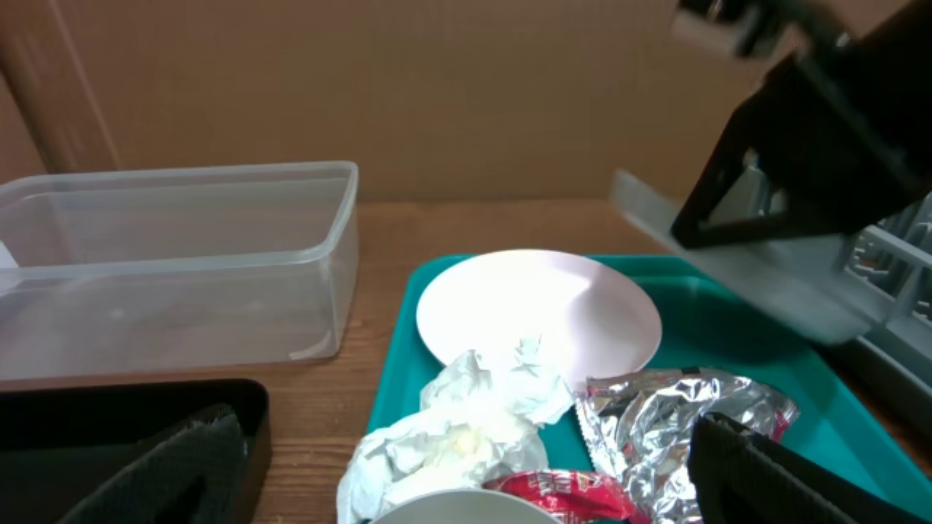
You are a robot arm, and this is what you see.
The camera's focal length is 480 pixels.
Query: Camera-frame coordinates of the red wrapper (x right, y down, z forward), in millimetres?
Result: [56, 117, 237]
